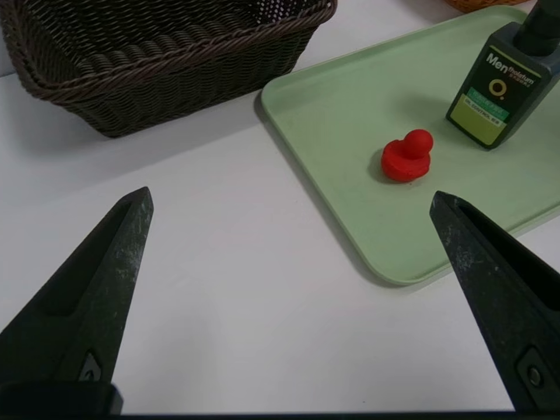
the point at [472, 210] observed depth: 0.103 m
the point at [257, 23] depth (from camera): 0.477 m
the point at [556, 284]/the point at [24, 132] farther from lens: The point at [24, 132]
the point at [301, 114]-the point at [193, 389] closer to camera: The point at [193, 389]
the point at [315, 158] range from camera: 0.382 m
